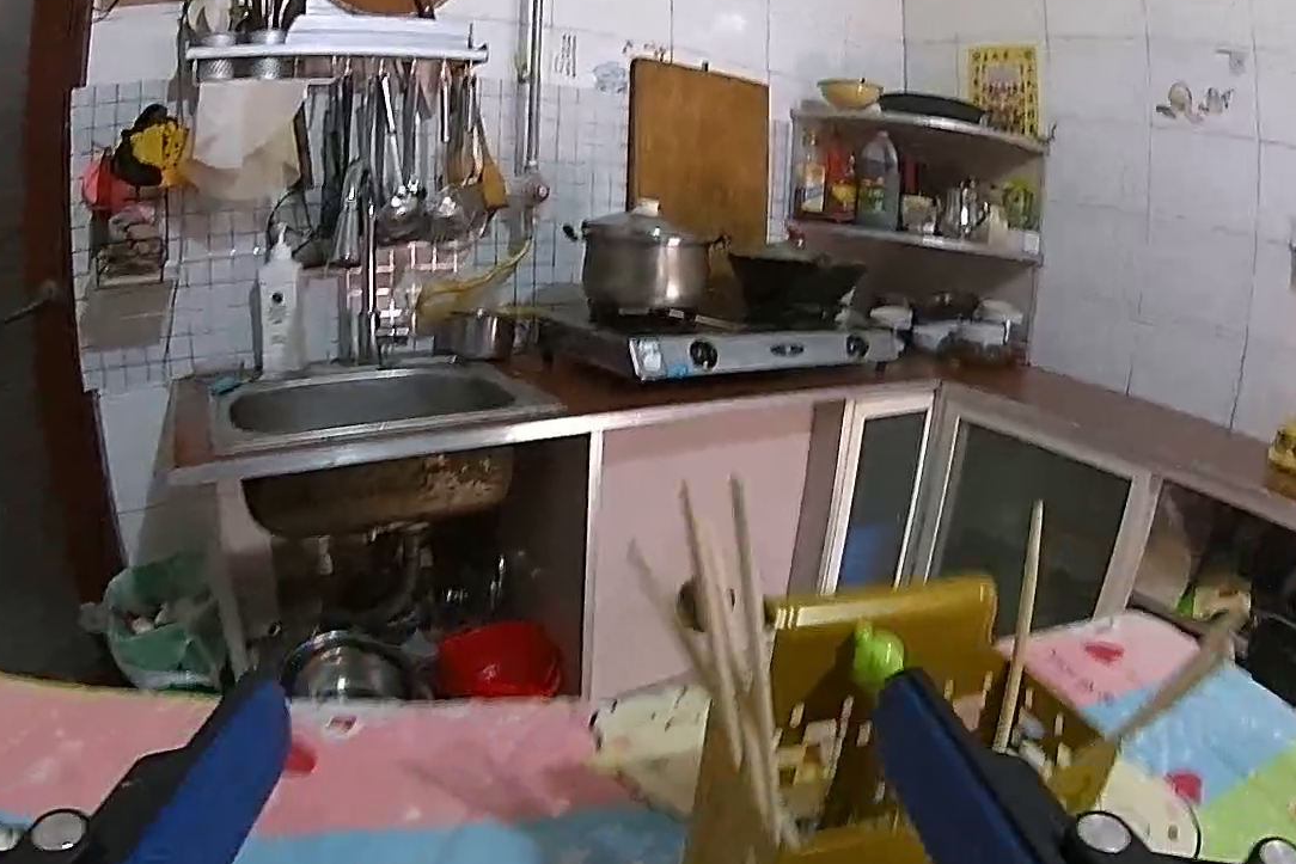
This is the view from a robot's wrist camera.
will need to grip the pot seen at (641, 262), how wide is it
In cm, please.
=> approximately 23.3 cm
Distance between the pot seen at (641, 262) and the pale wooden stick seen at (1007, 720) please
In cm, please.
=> approximately 114.8 cm
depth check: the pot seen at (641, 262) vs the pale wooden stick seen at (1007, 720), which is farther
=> the pot
